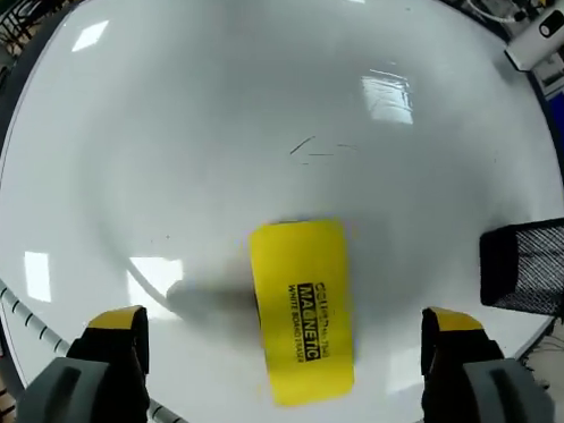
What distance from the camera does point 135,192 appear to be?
0.14 metres

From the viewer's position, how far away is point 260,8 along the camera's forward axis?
0.17 metres

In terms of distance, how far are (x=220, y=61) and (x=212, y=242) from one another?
138 mm

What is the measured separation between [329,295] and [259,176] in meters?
0.08

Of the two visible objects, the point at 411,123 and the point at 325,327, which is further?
the point at 411,123

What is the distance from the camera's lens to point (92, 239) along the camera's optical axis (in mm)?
131

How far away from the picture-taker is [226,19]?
0.545 ft

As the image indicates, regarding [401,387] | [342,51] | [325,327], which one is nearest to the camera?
[325,327]

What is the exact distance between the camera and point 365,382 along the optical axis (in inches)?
5.36

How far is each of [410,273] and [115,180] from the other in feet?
0.72

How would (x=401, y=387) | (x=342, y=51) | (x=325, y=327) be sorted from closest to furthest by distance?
(x=325, y=327) → (x=401, y=387) → (x=342, y=51)

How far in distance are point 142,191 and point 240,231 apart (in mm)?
72

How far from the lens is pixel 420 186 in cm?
16.1

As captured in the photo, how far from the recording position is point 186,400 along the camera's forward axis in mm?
121

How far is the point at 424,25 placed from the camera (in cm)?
19.7

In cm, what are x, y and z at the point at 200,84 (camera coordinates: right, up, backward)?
(-6.2, 9.5, -15.4)

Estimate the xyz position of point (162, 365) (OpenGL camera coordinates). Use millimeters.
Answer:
(-82, -106, -124)

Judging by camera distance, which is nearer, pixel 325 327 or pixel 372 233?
pixel 325 327

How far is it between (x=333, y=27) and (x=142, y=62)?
179 millimetres

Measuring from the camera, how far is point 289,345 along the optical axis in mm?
112

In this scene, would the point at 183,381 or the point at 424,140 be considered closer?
the point at 183,381

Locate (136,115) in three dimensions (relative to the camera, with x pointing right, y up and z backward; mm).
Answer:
(-110, 72, -146)

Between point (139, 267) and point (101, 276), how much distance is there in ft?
0.12
